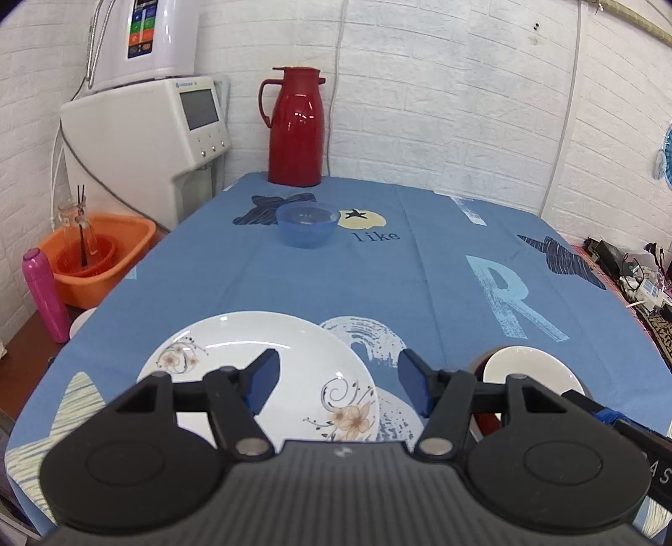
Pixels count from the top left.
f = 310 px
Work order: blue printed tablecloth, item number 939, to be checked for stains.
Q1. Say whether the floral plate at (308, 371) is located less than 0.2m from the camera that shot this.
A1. No

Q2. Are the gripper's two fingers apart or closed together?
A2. The gripper's two fingers are apart.

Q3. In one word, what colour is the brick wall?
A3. White

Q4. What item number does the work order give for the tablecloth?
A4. The item number for the tablecloth is 939.

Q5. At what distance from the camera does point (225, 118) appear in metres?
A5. 0.737m

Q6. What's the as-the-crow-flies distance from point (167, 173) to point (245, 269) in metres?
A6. 0.400m

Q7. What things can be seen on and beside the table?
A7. There is a plate with a flower pattern, a red jug, a blue see-through bowl, a round white-topped item, a pink bottle, an orange basin and a white machine with a screen.

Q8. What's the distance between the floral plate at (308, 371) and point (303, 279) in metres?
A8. 0.173m

